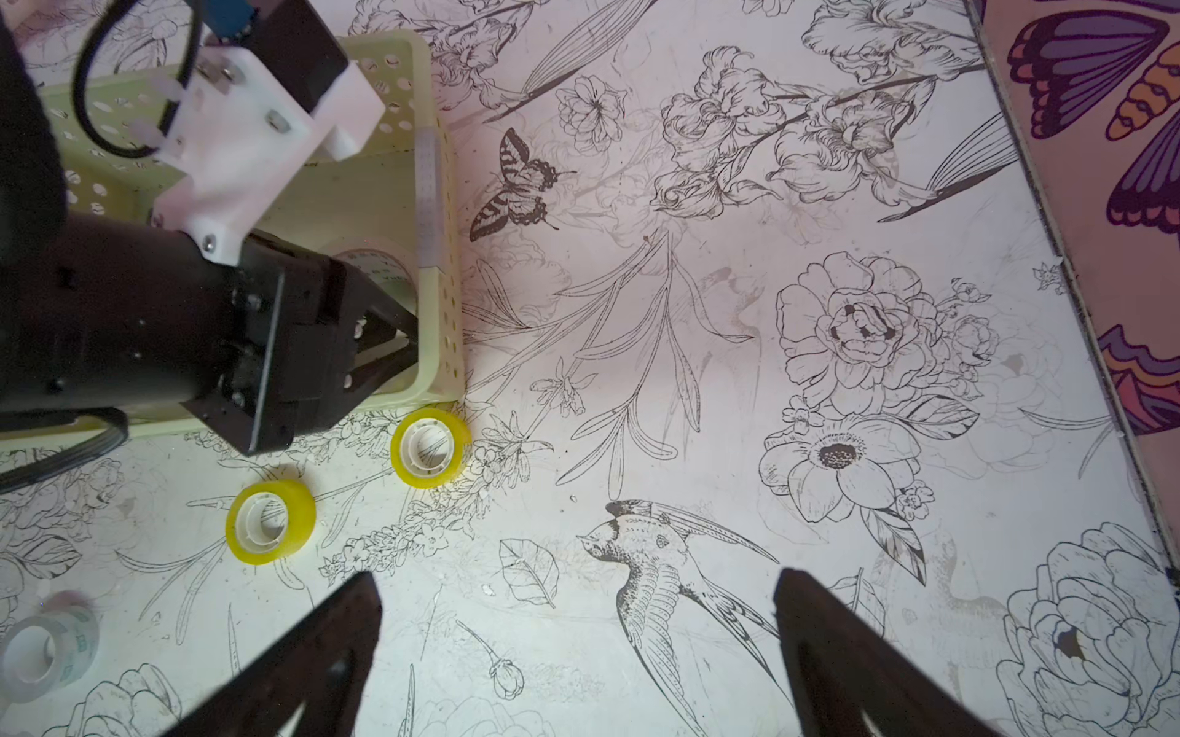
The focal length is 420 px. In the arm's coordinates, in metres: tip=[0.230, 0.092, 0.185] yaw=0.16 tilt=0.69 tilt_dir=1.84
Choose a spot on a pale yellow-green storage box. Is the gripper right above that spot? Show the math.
Pale yellow-green storage box: at (387, 193)
Spot straight below the gripper: (604, 510)
Error right in the image ~ -0.165 m
Error up in the image ~ 0.214 m
Image right, in the arm's axes = (cos(yaw), sin(yaw)) = (cos(0.16), sin(0.16)) = (0.987, 0.159)
Image up, in the arm's axes = (-sin(yaw), cos(yaw)) = (-0.159, 0.987)
Move = error right * image right + error up * image up = -0.165 * (0.987, 0.159) + 0.214 * (-0.159, 0.987) = (-0.197, 0.185) m
Goal = tip + move = (0.230, 0.092) + (-0.197, 0.185) = (0.033, 0.277) m
Distance to move = sqrt((-0.197)**2 + 0.185**2) = 0.270 m
Lined up (within 0.02 m)? 0.270 >= 0.02, so no
